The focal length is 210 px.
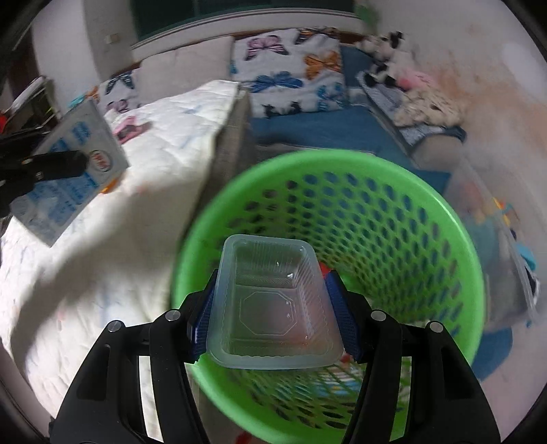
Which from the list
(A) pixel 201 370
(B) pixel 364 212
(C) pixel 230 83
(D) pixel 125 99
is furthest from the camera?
(D) pixel 125 99

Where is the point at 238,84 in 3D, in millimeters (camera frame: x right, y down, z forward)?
(-87, -320, 416)

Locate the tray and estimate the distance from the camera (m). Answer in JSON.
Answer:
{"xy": [275, 301], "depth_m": 0.119}

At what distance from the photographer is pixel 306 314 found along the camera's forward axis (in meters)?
0.109

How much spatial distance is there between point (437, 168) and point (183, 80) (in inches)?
48.59

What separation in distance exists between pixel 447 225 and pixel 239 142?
28.4 cm

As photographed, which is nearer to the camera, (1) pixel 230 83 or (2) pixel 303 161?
(2) pixel 303 161

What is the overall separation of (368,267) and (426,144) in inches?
22.52

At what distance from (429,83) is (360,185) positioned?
0.881 meters

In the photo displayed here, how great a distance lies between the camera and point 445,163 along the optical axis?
0.586 meters

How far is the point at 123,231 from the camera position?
0.176 metres

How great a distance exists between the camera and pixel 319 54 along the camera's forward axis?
0.783m

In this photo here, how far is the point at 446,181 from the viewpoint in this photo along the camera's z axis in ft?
1.949

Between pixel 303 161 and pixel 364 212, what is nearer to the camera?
pixel 303 161

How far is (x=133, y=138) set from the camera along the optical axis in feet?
1.006

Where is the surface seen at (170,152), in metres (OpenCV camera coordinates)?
(-0.142, -0.092, 0.252)

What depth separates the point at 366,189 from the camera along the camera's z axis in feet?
0.729

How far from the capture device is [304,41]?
74.1 centimetres

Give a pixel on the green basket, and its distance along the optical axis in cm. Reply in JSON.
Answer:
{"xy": [427, 246], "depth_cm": 19.4}
